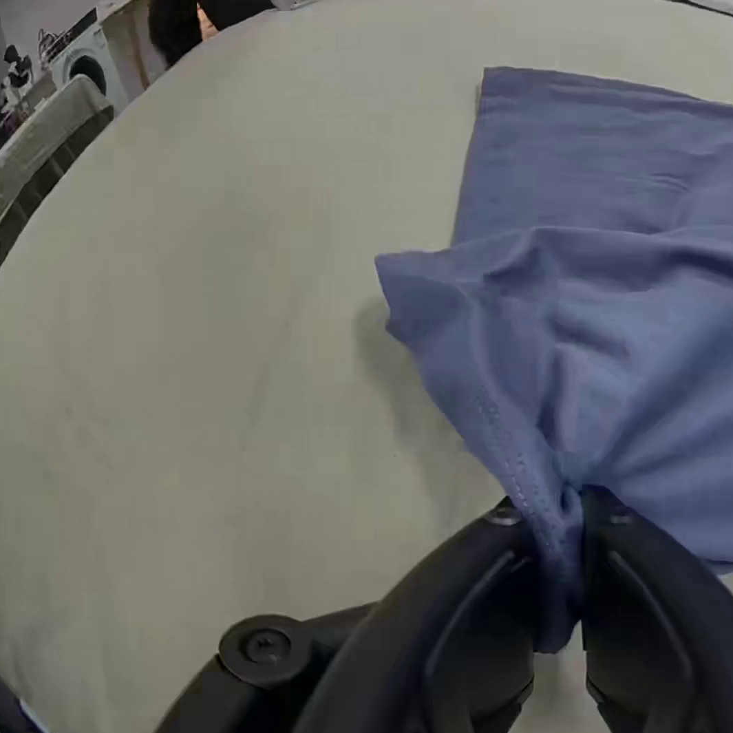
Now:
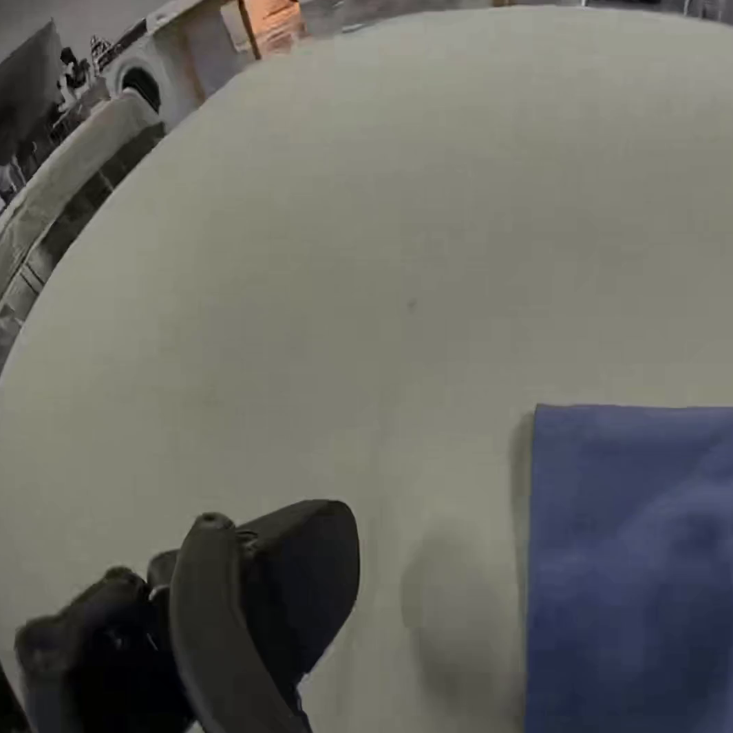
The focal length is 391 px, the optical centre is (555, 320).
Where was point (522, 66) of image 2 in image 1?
[448, 23]
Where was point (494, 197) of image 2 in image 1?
[423, 88]
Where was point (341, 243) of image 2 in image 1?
[321, 118]
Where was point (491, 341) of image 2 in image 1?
[417, 142]
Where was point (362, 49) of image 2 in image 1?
[319, 18]
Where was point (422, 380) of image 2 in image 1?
[375, 161]
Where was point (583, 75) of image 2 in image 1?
[492, 27]
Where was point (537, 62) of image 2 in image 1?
[459, 20]
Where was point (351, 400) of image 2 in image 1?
[330, 176]
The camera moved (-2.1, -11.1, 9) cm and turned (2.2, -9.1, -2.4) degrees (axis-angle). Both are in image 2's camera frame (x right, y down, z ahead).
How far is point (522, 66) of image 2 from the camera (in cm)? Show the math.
Match in image 1: (448, 23)
Lens distortion: too large to triangulate
Depth by eye: about 29.5 cm
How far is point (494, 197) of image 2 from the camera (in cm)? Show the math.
Match in image 1: (423, 88)
Lens distortion: too large to triangulate
Depth by eye: about 18.8 cm
